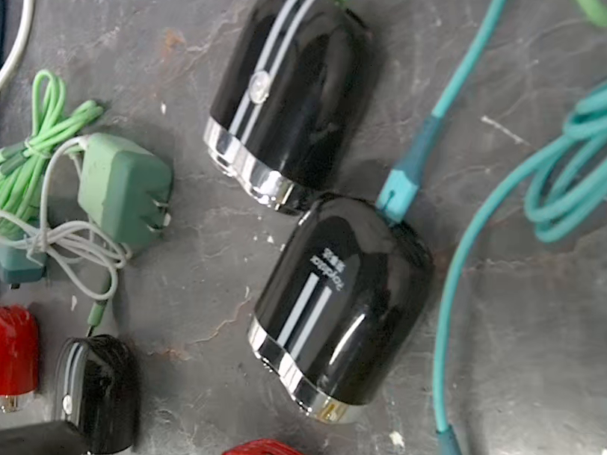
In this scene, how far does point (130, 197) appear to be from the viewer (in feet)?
0.852

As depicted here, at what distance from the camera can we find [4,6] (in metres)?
0.413

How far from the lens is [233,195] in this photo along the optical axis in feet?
0.799

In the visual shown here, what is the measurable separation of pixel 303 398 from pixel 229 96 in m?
0.106

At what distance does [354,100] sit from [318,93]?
0.013 metres

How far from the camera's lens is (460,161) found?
169 mm

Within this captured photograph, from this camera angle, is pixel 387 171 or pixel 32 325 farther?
pixel 32 325

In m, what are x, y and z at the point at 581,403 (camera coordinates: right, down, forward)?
(0.083, 0.049, 0.139)

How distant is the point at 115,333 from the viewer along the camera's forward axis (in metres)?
0.312

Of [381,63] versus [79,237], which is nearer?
[381,63]

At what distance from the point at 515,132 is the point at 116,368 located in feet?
0.768

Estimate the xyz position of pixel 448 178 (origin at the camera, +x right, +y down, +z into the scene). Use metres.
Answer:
(0.050, -0.015, 0.171)

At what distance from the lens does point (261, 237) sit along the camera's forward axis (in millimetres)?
231

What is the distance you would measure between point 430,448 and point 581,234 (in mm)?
85

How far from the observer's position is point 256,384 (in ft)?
0.756

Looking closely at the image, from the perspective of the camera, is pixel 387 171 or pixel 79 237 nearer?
pixel 387 171

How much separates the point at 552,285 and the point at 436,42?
0.278 ft

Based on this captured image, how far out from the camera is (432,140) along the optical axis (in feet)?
0.534

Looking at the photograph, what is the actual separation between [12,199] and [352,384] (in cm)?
25.4

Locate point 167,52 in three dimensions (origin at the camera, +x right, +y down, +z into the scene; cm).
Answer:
(-6.8, -8.1, 27.7)

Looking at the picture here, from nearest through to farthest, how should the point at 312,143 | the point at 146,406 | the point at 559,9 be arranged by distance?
the point at 559,9 → the point at 312,143 → the point at 146,406

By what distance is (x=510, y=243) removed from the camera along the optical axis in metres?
0.156

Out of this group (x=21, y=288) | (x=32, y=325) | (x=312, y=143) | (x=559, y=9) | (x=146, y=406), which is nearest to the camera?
(x=559, y=9)
